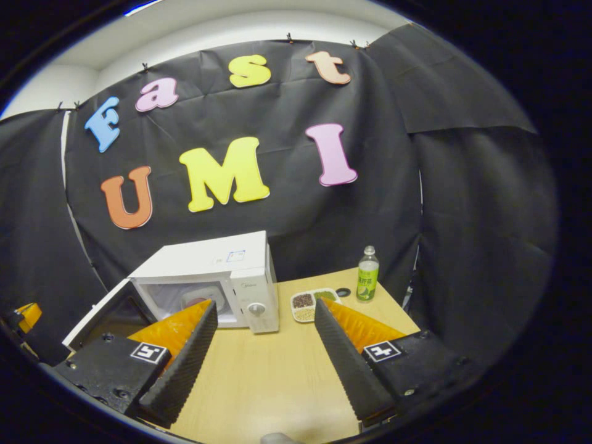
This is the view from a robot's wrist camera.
**Which has more distance from the camera: the point at (381, 328) or the point at (221, 80)? Answer in JSON.**
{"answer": "point at (221, 80)"}

**So how much further back is the point at (405, 201) than the point at (163, 327), then? Measure in centimeters. A rough figure will do. Answer in JSON.**
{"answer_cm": 78}

**distance camera the point at (227, 185)
Measure in centimeters. A rough figure will do. Answer in JSON.**
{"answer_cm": 80}

**Depth to the point at (314, 103), please. Measure in centimeters. A rough figure will do. Answer in JSON.**
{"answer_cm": 74}

